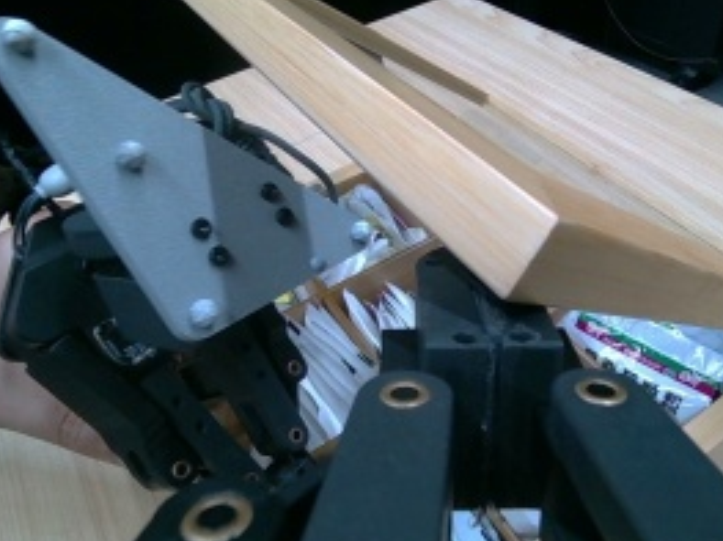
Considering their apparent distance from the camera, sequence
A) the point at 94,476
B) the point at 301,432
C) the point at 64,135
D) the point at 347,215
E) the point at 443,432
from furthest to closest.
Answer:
the point at 94,476
the point at 301,432
the point at 347,215
the point at 64,135
the point at 443,432

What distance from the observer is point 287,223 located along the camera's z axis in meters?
0.154

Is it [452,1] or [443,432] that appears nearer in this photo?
[443,432]

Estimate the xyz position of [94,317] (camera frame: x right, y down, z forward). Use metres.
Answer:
(-0.071, 0.012, 0.168)

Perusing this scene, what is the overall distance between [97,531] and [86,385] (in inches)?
6.44

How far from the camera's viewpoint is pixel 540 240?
72 mm

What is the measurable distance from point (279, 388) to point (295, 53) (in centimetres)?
11.7

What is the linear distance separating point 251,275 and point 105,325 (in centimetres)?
5.2

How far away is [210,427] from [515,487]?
0.125 meters

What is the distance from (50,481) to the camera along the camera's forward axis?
0.315 meters

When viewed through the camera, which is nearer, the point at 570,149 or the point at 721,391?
the point at 721,391

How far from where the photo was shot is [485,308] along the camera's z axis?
83mm

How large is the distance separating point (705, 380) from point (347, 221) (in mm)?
154

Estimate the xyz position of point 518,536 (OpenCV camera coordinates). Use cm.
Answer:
(5.2, 8.7, 19.4)

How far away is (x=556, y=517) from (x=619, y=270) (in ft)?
0.118

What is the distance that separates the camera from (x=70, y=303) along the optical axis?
165 millimetres

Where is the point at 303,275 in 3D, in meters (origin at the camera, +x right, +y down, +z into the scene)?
(-0.014, 0.001, 0.154)

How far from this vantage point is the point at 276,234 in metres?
0.151

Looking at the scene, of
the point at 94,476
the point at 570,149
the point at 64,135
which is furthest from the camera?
the point at 570,149

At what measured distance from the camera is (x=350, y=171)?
339 mm

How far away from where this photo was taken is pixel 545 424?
0.073 meters

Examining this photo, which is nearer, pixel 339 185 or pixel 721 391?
pixel 721 391

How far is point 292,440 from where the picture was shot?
0.198 m
